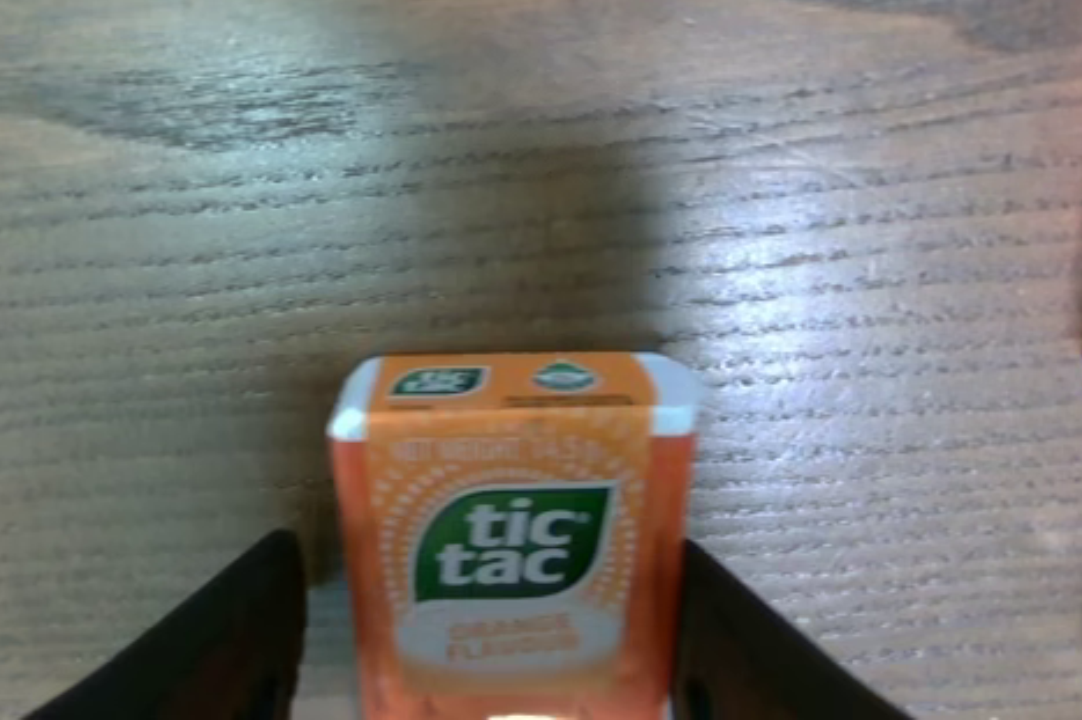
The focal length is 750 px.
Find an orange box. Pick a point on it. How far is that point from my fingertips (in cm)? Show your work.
Where the fingertips would meet: at (468, 583), depth ≈ 9.6 cm
Orange box: at (515, 454), depth ≈ 7.6 cm
Forward = object depth - fingertip depth = 7.6 - 9.6 = -2.0 cm
Right of the fingertips ≈ 0.5 cm
Down from the fingertips ≈ -2.1 cm
Distance = √(forward² + right² + down²) = √((-2.0)² + 0.5² + (-2.1)²) = 2.9 cm
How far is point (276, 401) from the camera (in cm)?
9.2
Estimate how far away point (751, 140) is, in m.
0.08
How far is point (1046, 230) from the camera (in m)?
0.08
